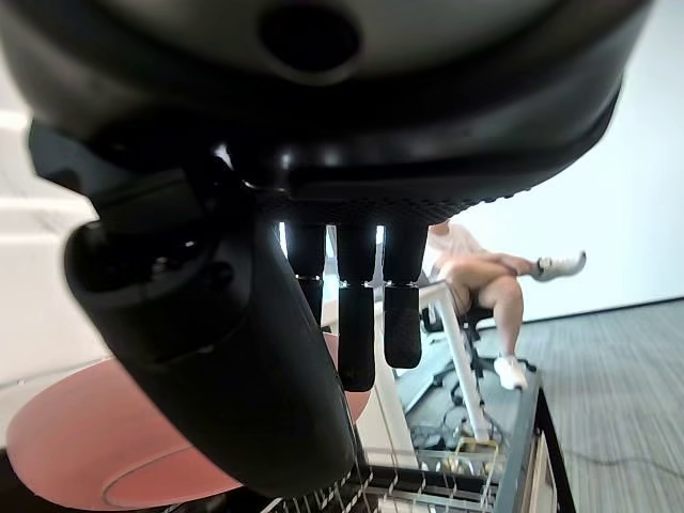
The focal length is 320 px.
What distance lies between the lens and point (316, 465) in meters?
0.086

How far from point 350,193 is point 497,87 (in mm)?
28

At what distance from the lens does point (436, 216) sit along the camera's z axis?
83mm

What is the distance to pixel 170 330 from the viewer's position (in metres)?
0.055

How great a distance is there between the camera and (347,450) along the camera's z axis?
0.096 metres

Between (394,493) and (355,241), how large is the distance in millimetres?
578

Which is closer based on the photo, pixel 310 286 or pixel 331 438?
pixel 331 438

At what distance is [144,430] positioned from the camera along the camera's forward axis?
18.5cm

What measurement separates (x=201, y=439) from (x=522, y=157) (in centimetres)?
8.6

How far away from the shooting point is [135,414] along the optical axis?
0.182 metres

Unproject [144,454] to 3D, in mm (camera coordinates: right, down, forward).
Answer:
(-115, 109, 189)

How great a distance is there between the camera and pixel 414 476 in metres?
0.543

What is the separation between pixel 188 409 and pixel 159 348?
0.055ft

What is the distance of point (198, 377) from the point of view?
6.2 centimetres

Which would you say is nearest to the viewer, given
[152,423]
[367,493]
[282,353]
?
[282,353]

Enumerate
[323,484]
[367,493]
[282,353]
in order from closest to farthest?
[282,353]
[323,484]
[367,493]

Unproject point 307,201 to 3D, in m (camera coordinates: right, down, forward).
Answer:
(-0.007, -0.015, 0.070)

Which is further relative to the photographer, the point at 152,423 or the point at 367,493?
the point at 367,493

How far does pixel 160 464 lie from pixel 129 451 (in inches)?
0.93

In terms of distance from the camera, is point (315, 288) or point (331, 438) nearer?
point (331, 438)

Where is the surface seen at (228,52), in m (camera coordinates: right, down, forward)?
(-0.014, -0.027, 0.041)

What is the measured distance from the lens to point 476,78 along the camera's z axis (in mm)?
46

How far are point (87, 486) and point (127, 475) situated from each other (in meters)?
0.022
